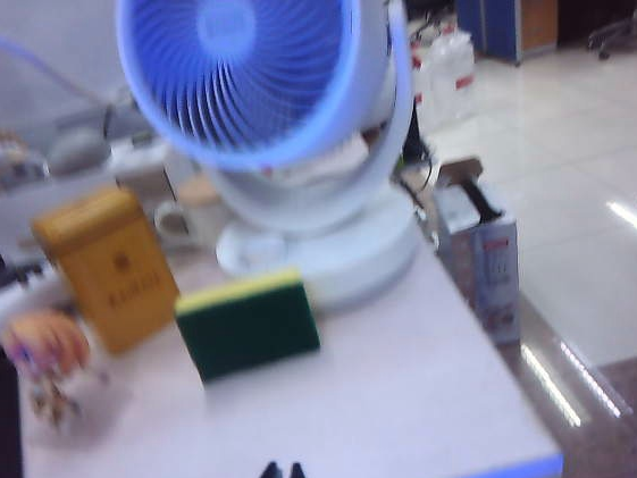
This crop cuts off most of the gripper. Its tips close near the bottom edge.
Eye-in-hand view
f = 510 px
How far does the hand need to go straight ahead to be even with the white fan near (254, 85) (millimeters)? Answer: ~344 millimeters.
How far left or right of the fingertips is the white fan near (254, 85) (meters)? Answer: Left: 0.056 meters.
